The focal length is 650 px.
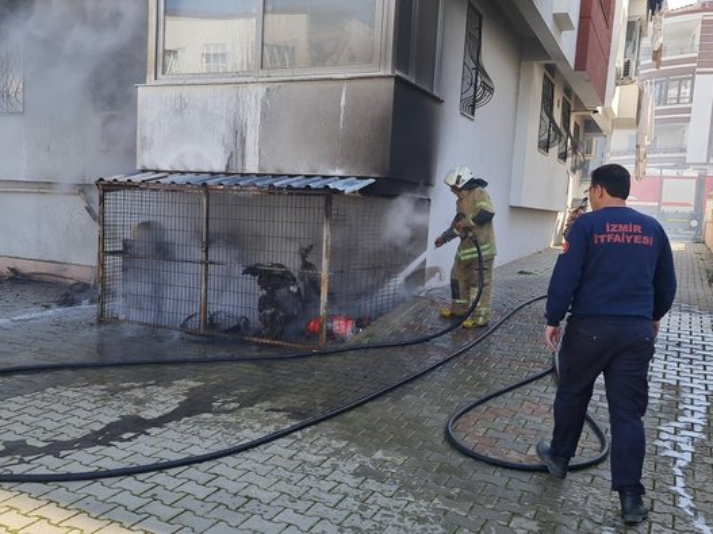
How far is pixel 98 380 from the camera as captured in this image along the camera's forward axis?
5.34 meters

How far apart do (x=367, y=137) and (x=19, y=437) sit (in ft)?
14.0

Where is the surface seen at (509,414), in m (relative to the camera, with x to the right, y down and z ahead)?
(1.14, 1.10, 4.96)

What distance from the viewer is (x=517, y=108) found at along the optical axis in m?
12.5

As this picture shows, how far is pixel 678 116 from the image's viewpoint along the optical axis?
154ft

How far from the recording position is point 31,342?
6583mm

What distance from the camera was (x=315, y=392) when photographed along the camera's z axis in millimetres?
5271

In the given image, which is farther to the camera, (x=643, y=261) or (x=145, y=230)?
(x=145, y=230)

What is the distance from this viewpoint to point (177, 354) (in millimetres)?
6316

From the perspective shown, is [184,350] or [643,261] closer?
[643,261]

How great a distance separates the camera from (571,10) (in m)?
10.8

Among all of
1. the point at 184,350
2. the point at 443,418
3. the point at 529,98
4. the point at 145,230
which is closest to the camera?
the point at 443,418

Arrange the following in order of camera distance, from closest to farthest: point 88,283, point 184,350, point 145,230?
point 184,350
point 145,230
point 88,283

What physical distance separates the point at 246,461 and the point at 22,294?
7.00 meters

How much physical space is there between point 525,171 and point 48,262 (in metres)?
8.80

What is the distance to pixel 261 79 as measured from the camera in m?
7.13

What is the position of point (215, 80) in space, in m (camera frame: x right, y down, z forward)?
(-1.62, -2.14, 7.41)

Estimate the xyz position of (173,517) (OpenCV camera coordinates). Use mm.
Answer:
(-899, 1231, 3161)

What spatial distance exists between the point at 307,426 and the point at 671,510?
2194 millimetres

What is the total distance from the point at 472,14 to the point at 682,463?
712cm

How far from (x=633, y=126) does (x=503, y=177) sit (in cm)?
1367

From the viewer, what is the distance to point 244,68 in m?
7.35

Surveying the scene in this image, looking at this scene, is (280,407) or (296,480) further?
(280,407)
